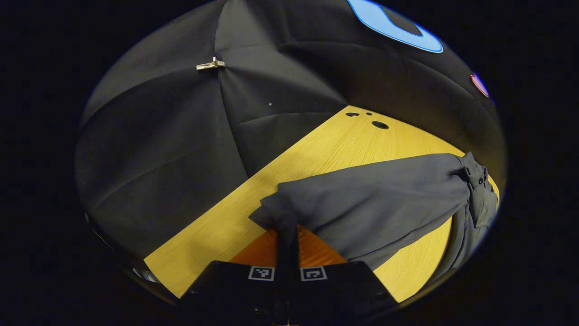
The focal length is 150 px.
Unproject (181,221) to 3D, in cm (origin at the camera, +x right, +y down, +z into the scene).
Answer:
(-44.3, 25.8, 43.9)

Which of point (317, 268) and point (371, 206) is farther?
point (371, 206)

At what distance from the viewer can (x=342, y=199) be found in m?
0.16

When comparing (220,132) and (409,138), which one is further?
(220,132)

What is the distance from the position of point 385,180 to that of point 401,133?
0.26 m

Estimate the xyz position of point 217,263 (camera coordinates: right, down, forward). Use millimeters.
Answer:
(-43, 67, 61)

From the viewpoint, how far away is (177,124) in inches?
13.70

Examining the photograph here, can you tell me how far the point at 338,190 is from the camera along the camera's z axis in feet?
0.57

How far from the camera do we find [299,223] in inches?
5.62

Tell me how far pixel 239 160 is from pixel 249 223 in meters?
0.44

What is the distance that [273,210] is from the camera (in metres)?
0.16

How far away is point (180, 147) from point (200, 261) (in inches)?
16.98

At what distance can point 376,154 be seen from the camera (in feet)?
0.81

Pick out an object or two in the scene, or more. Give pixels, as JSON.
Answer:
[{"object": "metal clip", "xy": [210, 64]}]

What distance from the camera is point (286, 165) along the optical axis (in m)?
0.23

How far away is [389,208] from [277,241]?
138 mm

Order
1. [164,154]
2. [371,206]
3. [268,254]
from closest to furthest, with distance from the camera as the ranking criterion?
[268,254], [371,206], [164,154]

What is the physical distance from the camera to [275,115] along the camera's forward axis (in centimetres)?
50.7
